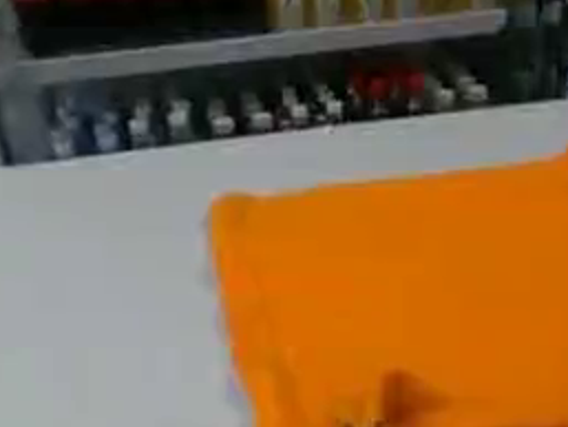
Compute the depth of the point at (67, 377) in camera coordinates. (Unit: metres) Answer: Approximately 0.367 metres.
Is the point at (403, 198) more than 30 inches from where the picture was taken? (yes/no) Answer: no
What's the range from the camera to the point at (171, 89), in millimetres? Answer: Depth: 1554 millimetres.
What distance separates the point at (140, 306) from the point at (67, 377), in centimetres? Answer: Straight line: 6.8 centimetres.
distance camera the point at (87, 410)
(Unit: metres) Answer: Roughly 0.342 metres.
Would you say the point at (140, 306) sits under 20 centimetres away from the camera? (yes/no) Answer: no
